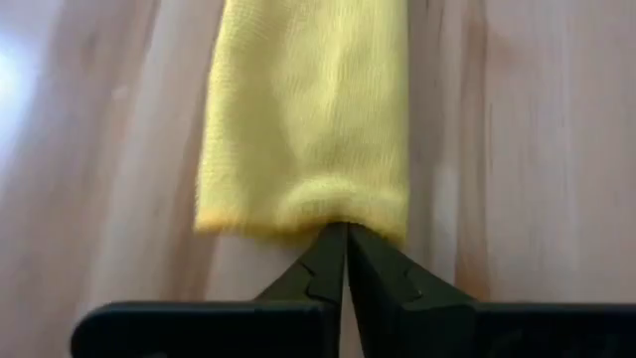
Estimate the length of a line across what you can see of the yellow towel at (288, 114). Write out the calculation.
Physical size ≈ 7.0 cm
Endpoints: (207, 110), (406, 121)
Size in the image = sqrt((406 - 207)^2 + (121 - 110)^2) = 199 px
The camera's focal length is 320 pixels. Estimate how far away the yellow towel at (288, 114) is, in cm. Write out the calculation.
Depth = focal length * physical size / size in the image = 320 * 7.0 / 199 = 11.3 cm
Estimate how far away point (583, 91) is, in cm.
12.8
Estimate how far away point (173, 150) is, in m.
0.13
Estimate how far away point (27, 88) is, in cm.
13.2
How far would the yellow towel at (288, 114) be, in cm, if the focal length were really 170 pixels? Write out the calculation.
Depth = focal length * physical size / size in the image = 170 * 7.0 / 199 = 6.0 cm
